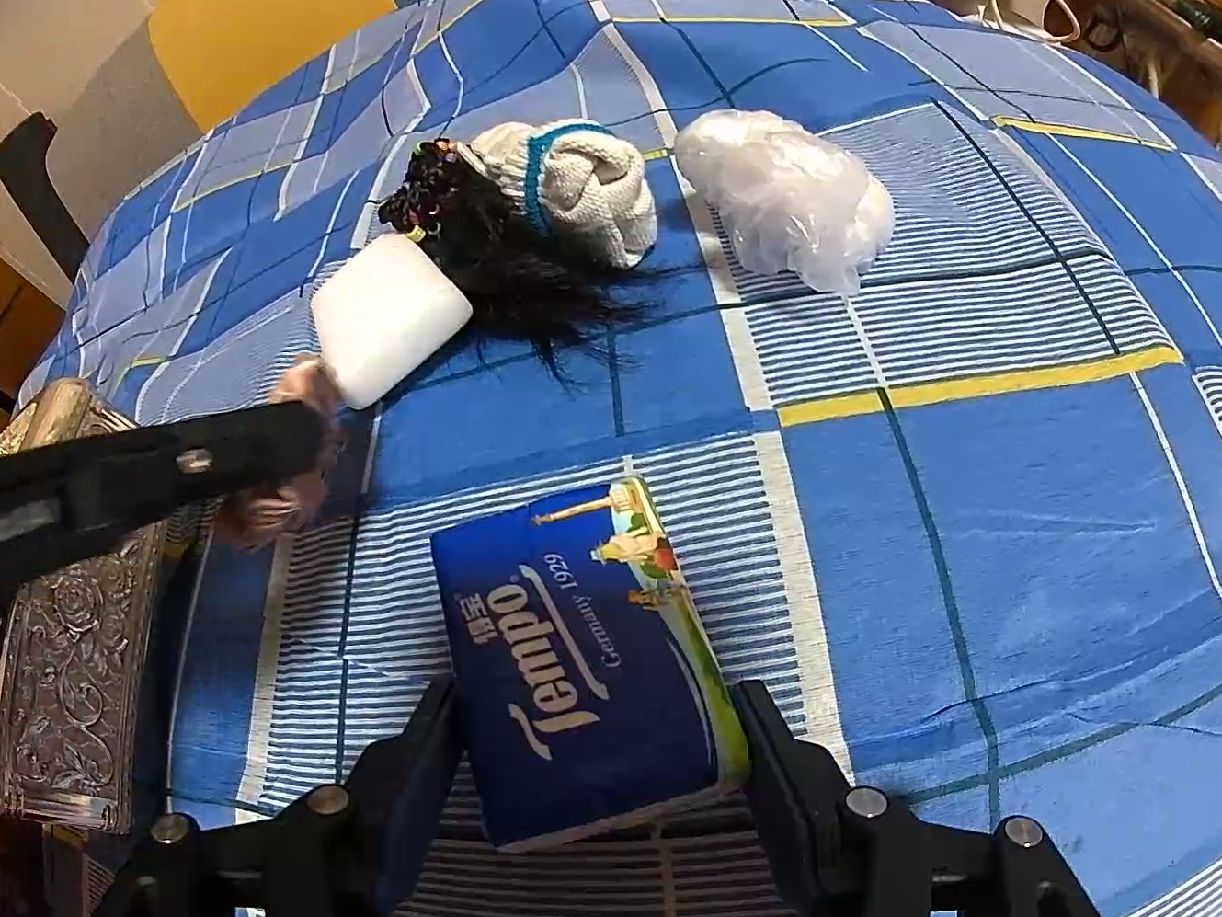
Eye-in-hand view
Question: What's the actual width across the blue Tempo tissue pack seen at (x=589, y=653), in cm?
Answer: 5.0 centimetres

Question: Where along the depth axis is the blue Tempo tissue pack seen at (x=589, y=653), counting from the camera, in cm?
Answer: 11.1 centimetres

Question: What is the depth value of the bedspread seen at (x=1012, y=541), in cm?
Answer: 11.9 centimetres

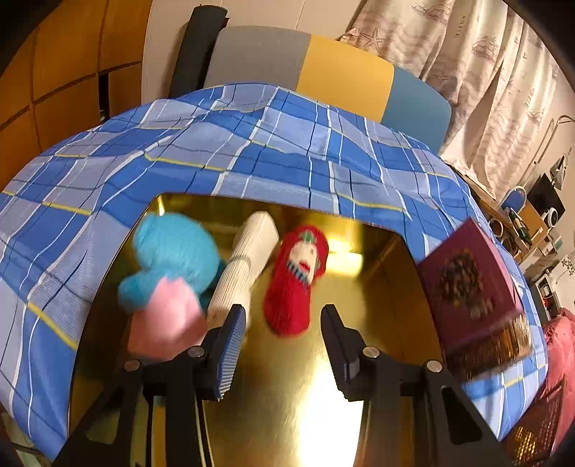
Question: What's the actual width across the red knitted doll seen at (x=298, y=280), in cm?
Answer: 3.6 centimetres

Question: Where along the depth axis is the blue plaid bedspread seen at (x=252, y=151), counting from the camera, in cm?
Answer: 37.7 centimetres

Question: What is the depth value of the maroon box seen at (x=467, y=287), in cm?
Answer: 14.1 centimetres

